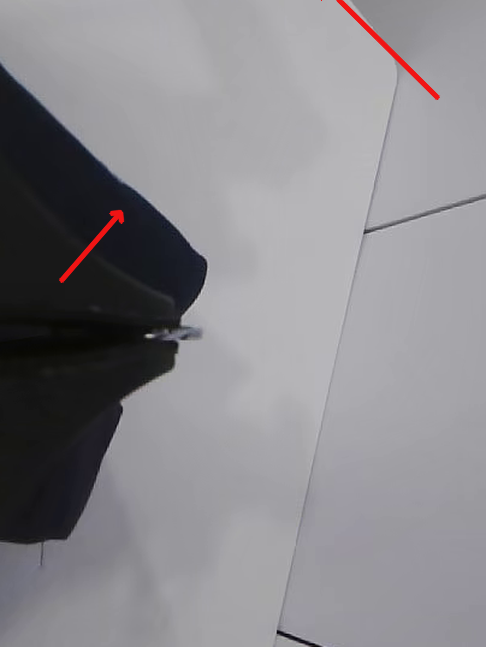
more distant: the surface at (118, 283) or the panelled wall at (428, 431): panelled wall at (428, 431)
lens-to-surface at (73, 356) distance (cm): 8.3
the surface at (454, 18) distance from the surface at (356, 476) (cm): 53.3
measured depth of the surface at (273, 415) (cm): 53.0
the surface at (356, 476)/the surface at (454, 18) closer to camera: surface at (356, 476)
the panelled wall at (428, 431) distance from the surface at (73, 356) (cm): 43.1
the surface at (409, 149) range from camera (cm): 65.1
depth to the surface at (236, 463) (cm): 49.5
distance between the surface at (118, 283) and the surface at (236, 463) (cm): 42.0
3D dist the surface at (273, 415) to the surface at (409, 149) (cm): 33.7
